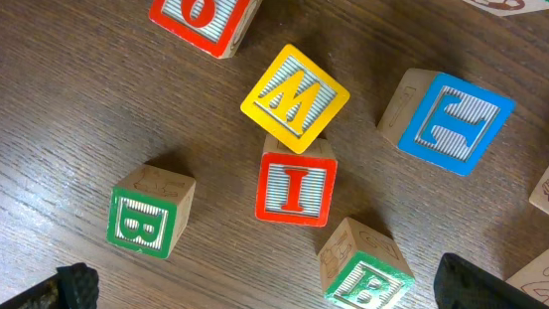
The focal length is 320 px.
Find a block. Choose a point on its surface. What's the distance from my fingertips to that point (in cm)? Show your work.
Where the fingertips would meet: at (253, 279), depth ~ 9.5 cm
Block: at (445, 118), depth ~ 11.6 cm
Ahead = object depth - fingertip depth = 11.6 - 9.5 = 2.1 cm
Right of the fingertips ~ 6.9 cm
Down from the fingertips ~ -5.1 cm
Distance = sqrt(ahead**2 + right**2 + down**2) = sqrt(2.1**2 + 6.9**2 + (-5.1)**2) = 8.8 cm
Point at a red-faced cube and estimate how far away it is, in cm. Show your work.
Pixel: (297, 180)
Edge pixels: (260, 175), (333, 185)
Size in pixels = sqrt((333 - 260)**2 + (185 - 175)**2) = 74 px
True size ~ 2.9 cm
Depth = focal length * true size / size in pixels = 320 * 2.9 / 74 = 12.5 cm
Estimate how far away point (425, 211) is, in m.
0.160
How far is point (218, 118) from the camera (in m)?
0.155
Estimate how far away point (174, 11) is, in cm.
11.4
